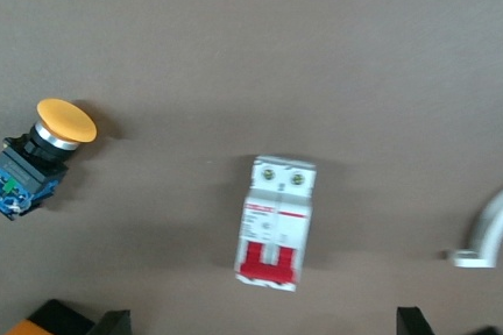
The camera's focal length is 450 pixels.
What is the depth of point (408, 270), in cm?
31.9
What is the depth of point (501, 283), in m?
0.32
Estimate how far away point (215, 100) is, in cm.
30.5
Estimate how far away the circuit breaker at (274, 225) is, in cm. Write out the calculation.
True size ≈ 7.6 cm
Edges: (264, 287), (285, 159)
Size in pixels = √((285 − 264)² + (287 − 159)²) = 130 px
Depth = focal length × true size / size in pixels = 450 × 7.6 / 130 = 26.3 cm
